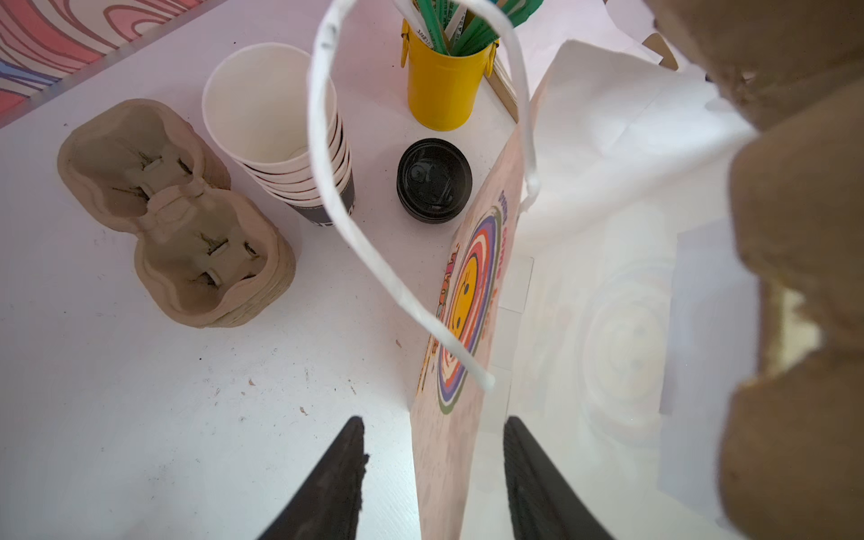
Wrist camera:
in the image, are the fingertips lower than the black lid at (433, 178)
Yes.
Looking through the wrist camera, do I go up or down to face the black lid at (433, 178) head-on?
Up.
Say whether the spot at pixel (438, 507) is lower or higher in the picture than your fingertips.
Lower.
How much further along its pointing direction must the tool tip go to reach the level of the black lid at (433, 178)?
Roughly 310 mm.
